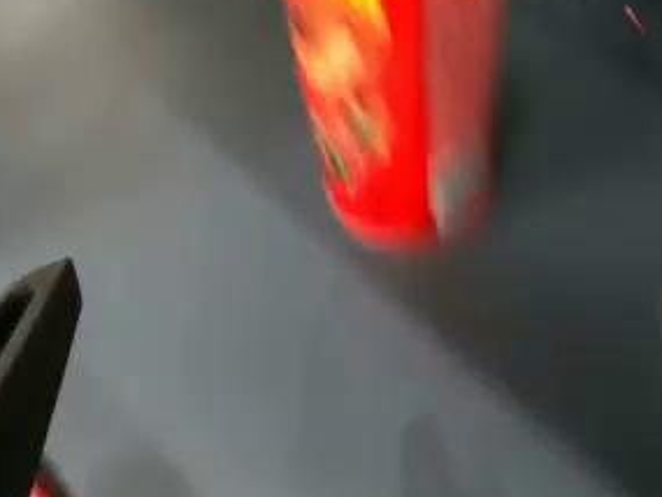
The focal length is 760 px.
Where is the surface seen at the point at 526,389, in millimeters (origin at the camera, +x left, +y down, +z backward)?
(-72, 52, -277)

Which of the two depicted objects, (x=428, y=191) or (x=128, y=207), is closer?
(x=428, y=191)

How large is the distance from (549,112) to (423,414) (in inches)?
6.07

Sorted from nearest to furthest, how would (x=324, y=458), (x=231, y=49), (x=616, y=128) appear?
(x=324, y=458), (x=616, y=128), (x=231, y=49)

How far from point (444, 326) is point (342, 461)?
0.219 feet

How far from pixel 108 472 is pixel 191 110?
18.7 cm

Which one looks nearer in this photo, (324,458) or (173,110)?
(324,458)

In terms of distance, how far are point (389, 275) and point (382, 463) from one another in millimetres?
80

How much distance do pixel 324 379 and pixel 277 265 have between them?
0.06m

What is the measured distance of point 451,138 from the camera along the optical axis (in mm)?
269

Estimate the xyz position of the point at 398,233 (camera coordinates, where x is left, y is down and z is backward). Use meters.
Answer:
(-0.027, -0.005, -0.308)

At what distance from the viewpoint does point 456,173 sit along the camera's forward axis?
285mm

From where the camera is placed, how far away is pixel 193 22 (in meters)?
0.43

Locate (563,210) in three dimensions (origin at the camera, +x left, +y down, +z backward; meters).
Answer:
(-0.096, -0.015, -0.319)

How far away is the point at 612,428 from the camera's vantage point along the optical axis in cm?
26.3

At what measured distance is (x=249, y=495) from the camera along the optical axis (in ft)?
0.89

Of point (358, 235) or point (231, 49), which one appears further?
point (231, 49)

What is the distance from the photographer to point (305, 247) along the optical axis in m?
0.33

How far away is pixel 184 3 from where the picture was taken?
0.44 metres

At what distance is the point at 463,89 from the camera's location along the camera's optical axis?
25.5cm

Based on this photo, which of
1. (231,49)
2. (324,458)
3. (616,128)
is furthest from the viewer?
(231,49)

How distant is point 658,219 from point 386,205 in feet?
0.36

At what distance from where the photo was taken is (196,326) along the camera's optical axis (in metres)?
0.32
